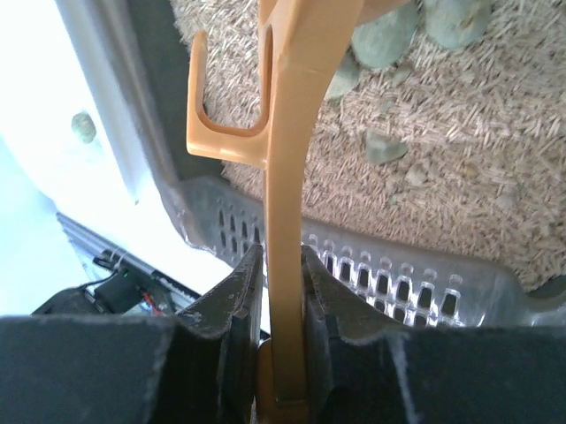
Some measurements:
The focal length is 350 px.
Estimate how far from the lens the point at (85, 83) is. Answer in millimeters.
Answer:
231 mm.
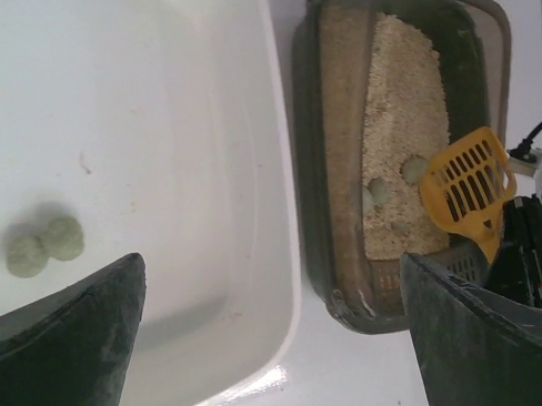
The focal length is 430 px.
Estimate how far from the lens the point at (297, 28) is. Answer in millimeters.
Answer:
431 mm.
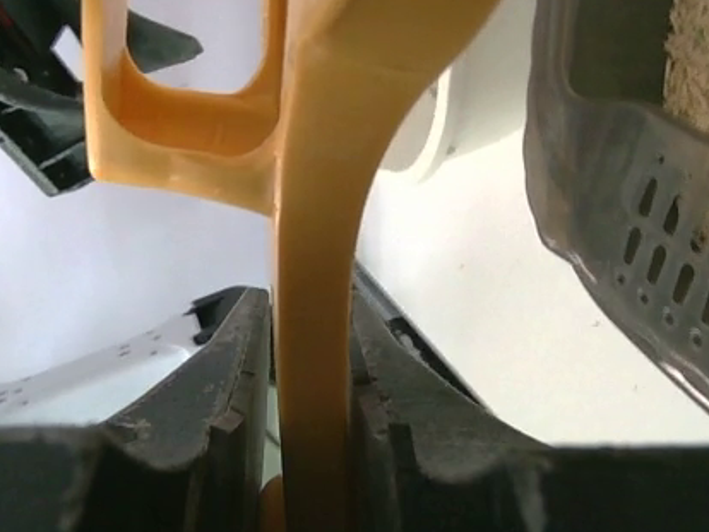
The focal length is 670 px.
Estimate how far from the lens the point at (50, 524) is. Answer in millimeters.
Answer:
31 mm.
